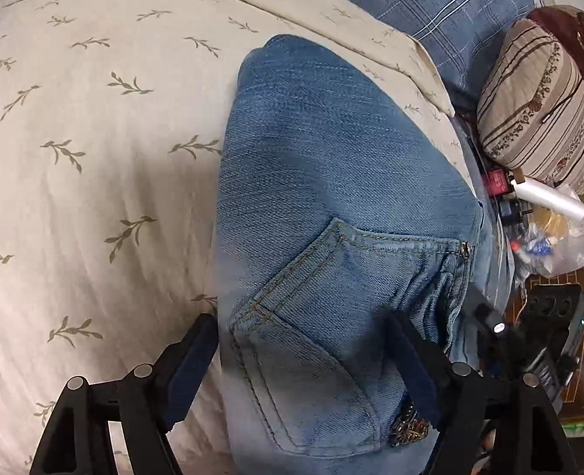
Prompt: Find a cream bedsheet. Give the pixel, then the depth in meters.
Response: (x=82, y=166), 0.075 m

